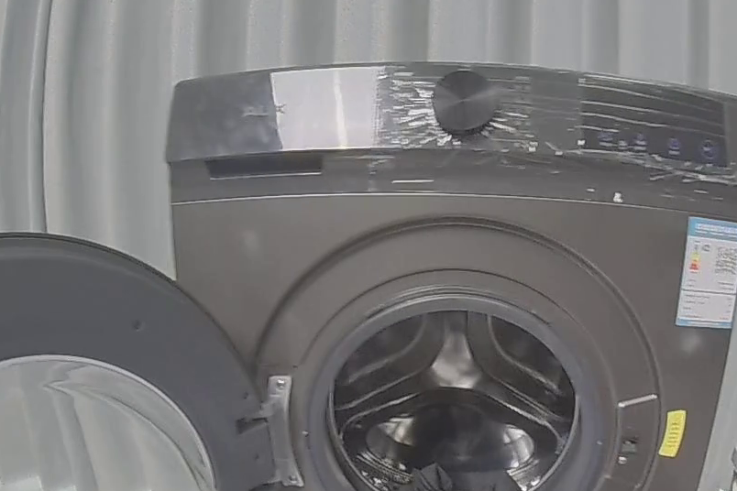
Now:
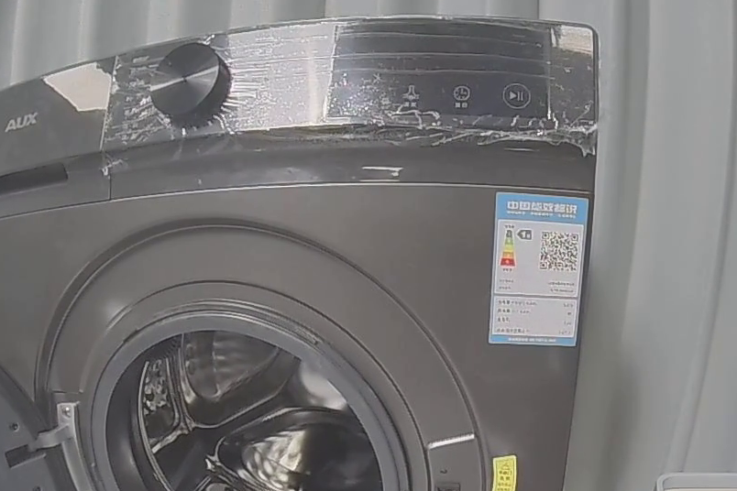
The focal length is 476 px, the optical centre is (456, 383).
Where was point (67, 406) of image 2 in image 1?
[280, 379]
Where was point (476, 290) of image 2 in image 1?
[670, 286]
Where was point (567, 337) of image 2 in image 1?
[726, 322]
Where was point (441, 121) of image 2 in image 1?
[661, 162]
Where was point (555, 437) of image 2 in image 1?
[712, 397]
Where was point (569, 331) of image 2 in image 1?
[728, 317]
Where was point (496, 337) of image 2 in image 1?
[681, 320]
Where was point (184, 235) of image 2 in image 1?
[439, 229]
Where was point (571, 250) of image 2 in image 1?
[733, 260]
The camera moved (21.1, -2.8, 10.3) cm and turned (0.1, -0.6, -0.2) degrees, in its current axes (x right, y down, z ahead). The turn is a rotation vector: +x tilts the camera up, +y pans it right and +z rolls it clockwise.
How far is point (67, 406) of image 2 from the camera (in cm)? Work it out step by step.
In image 1: (280, 379)
Lens distortion: too large to triangulate
Depth ≈ 40.1 cm
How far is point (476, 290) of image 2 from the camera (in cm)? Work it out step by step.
In image 1: (670, 286)
Lens distortion: too large to triangulate
Depth ≈ 35.4 cm
